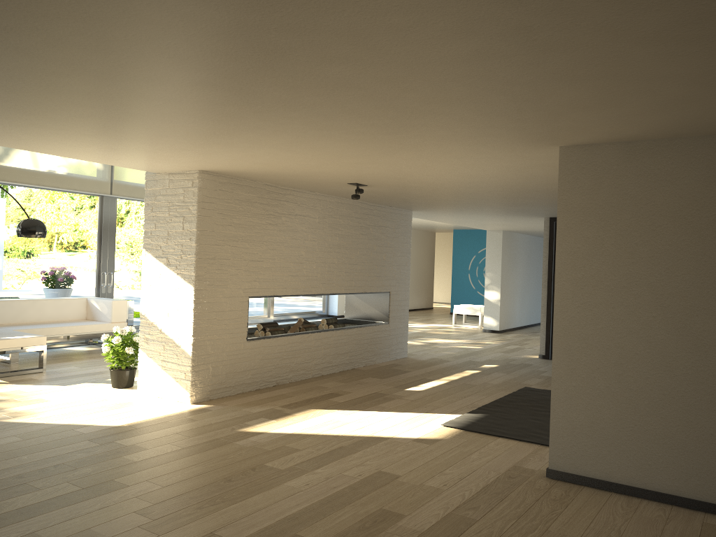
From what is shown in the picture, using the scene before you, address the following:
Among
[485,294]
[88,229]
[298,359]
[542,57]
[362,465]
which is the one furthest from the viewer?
[485,294]

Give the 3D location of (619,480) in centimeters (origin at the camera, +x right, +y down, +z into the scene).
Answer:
(144, 122, 343)

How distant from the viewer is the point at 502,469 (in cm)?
377

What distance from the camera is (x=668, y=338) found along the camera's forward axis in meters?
3.31

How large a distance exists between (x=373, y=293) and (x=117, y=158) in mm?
3669

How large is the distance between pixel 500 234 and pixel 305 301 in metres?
4.36

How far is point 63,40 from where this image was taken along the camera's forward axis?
7.05 ft

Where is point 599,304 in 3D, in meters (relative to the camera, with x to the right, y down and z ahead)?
(1.37, 0.25, 3.51)

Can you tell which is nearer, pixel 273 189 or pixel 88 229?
pixel 273 189

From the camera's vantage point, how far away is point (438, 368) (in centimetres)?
741

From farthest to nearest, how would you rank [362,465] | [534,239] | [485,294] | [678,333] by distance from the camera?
1. [534,239]
2. [485,294]
3. [362,465]
4. [678,333]

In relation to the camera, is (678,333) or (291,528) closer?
(291,528)

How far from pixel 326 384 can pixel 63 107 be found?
12.6 ft

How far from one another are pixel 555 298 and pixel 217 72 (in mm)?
2304

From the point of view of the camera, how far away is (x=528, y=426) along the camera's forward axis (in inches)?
188

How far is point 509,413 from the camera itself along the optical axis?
518 cm

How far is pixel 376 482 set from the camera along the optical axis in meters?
3.47

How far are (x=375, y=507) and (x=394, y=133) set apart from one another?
1.98m

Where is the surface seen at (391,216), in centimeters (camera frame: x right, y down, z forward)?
(43, -56, 783)

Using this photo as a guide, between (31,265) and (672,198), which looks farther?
(31,265)

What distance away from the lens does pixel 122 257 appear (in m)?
9.29

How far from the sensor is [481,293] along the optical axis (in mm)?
15564

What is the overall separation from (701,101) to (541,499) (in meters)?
2.11
